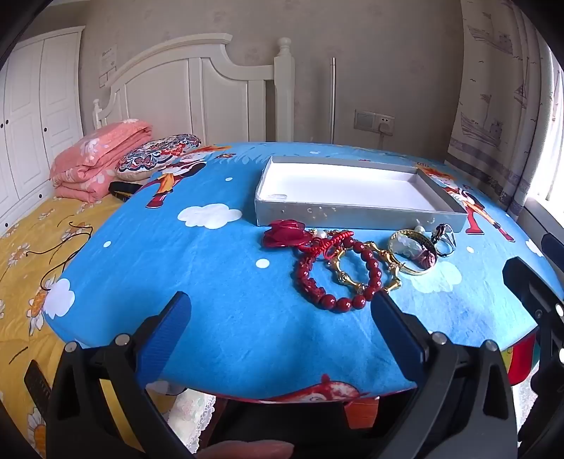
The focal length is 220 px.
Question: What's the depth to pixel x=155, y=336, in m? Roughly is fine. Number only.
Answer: 0.07

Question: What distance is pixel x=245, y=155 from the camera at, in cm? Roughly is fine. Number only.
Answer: 47

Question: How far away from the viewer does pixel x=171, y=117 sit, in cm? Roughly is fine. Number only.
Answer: 94

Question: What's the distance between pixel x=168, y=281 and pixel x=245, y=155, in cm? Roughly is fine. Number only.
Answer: 37

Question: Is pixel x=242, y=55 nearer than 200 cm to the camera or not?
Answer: Yes.

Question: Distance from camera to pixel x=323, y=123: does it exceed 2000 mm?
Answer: No.

